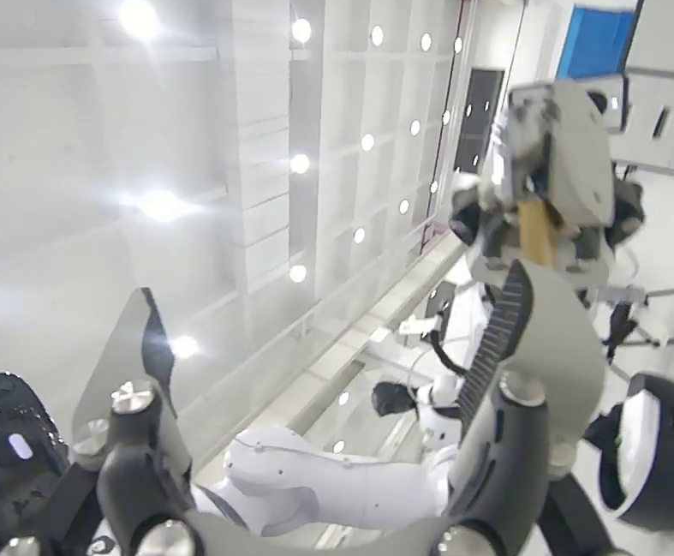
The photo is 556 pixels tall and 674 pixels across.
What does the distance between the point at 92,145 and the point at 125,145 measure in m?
0.371

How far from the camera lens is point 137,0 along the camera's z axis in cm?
399.9

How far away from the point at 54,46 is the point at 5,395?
4396mm

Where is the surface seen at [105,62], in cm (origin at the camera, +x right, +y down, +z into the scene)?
(-235.9, -224.8, 397.4)

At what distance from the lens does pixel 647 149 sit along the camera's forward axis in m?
1.589

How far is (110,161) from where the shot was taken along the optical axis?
430.3 centimetres

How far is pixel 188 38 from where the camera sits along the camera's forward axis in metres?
4.577

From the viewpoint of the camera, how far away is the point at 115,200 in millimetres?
4459

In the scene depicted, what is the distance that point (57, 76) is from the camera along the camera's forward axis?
3677mm

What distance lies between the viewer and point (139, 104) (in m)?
4.375

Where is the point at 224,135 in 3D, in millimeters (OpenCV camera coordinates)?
(-1440, -1913, 5356)

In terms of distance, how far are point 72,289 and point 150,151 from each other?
72.02 inches

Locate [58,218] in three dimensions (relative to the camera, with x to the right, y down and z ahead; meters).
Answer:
(-2.886, -0.631, 4.029)

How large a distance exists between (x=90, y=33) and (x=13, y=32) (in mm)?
710

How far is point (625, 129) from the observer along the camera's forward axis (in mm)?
1601

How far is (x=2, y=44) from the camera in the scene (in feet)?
10.524
